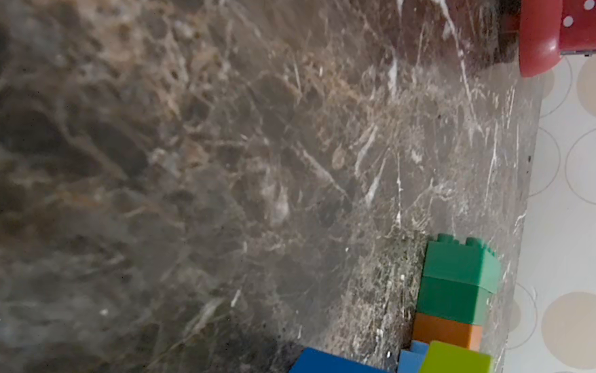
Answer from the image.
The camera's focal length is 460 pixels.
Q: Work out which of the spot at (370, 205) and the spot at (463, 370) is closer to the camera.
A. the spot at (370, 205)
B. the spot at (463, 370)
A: B
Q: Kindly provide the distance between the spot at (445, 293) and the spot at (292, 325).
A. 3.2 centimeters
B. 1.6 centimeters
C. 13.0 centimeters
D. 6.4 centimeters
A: C
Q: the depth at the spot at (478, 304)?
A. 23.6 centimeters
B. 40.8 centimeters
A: A
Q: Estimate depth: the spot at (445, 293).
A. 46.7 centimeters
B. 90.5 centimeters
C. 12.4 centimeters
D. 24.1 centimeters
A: D
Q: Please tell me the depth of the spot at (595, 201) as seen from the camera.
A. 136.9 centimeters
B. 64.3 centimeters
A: B
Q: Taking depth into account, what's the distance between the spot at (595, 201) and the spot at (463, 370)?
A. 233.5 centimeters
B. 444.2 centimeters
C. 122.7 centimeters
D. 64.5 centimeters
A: D
